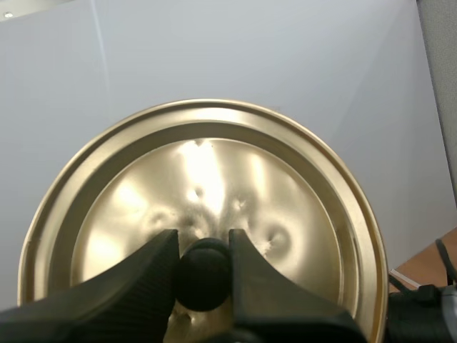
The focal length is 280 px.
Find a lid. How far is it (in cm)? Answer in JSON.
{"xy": [203, 168], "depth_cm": 15.0}
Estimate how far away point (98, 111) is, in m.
0.44
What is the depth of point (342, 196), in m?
0.14
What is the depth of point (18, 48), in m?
0.40
